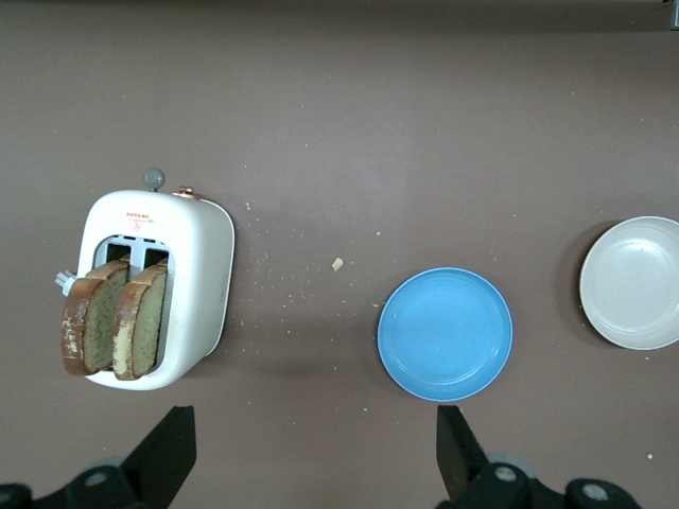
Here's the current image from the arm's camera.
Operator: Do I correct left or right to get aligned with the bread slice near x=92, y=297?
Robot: left
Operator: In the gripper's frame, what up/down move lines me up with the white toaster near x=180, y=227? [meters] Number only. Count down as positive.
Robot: -0.071
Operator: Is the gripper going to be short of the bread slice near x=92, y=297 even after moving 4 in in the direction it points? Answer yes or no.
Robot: Yes.
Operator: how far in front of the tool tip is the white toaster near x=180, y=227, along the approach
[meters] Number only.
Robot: 0.285
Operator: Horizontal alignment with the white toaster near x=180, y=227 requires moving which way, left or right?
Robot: left
